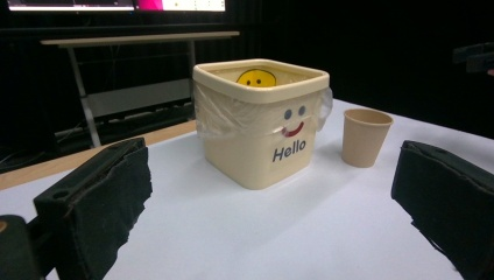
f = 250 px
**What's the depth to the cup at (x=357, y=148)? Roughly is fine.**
40 cm

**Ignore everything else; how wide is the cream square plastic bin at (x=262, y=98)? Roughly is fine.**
19 cm

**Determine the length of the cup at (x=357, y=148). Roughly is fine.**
10 cm

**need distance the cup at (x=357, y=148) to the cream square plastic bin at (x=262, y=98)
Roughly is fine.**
20 cm

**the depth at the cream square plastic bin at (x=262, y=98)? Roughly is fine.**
29 cm

